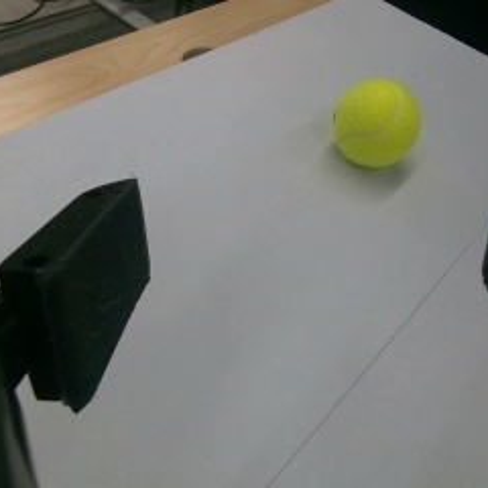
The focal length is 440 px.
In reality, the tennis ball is 0.062 metres wide.
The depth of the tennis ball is 0.310 metres.
